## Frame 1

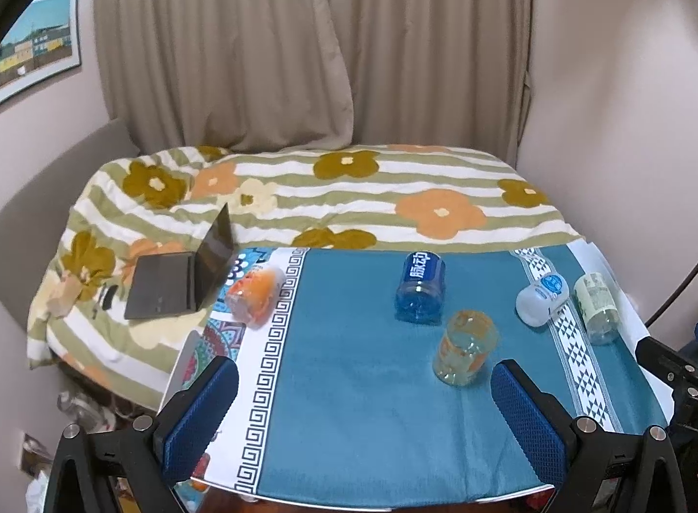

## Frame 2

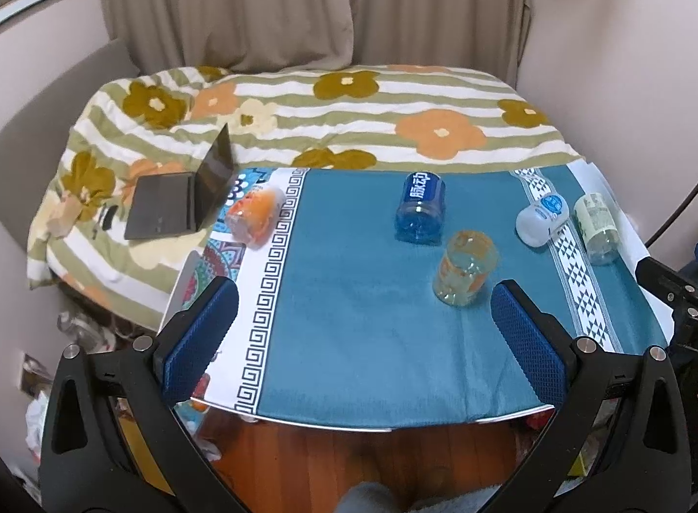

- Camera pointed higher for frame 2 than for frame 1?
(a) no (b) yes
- (a)
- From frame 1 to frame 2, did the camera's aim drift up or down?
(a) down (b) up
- (a)
